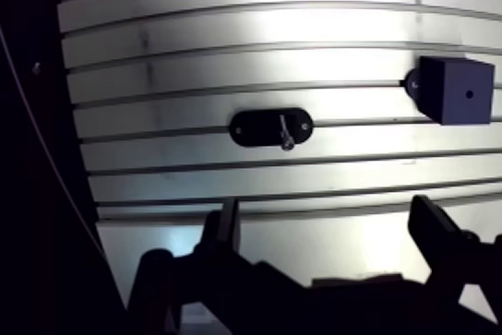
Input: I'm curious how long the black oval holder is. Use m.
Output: 0.106
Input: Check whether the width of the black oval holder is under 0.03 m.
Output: nope
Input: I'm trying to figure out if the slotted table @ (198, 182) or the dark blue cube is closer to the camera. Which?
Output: dark blue cube
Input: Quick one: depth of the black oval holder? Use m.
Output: 0.430
